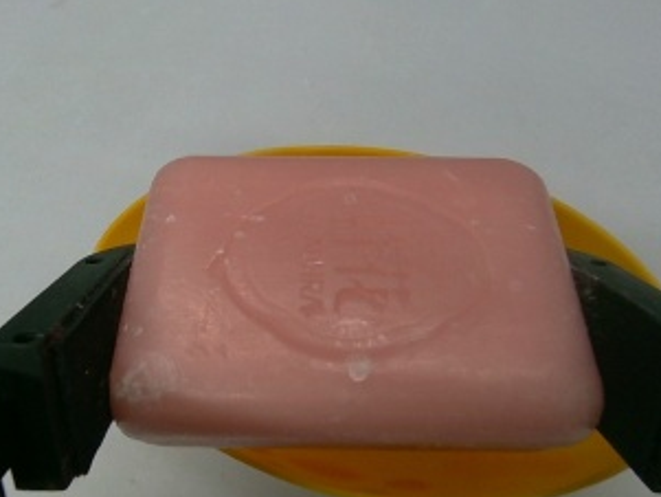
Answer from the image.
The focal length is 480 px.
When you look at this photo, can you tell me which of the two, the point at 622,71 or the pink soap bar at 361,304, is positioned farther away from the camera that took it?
the point at 622,71
